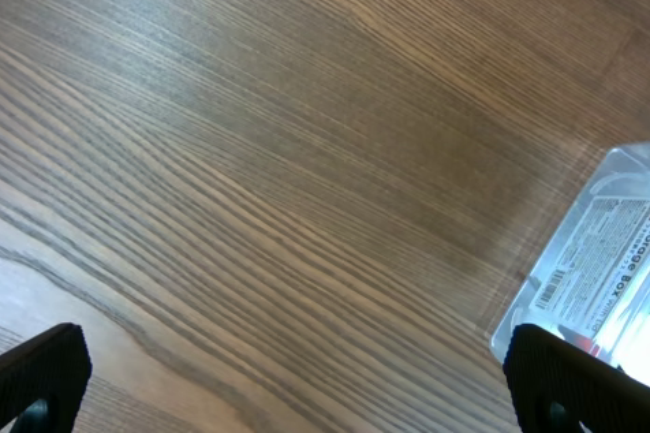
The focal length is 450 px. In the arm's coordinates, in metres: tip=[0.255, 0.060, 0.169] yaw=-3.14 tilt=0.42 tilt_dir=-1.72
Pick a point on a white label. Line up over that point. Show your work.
White label: at (620, 227)
Spot straight below the gripper: (281, 228)
Error right in the picture ≈ 0.181 m
Error up in the picture ≈ 0.008 m
Picture right, in the arm's axes = (cos(yaw), sin(yaw)) = (cos(-3.14), sin(-3.14)) = (-1.000, -0.002)
Picture up, in the arm's axes = (-sin(yaw), cos(yaw)) = (0.002, -1.000)
Move = error right × picture right + error up × picture up = 0.181 × (-1.000, -0.002) + 0.008 × (0.002, -1.000) = (-0.181, -0.008) m
Target = tip + move = (0.255, 0.060) + (-0.181, -0.008) = (0.074, 0.052) m
Distance to move = √((-0.181)² + (-0.008)²) = 0.181 m
Lined up before moving (within 0.02 m)? 0.181 ≥ 0.02, so no
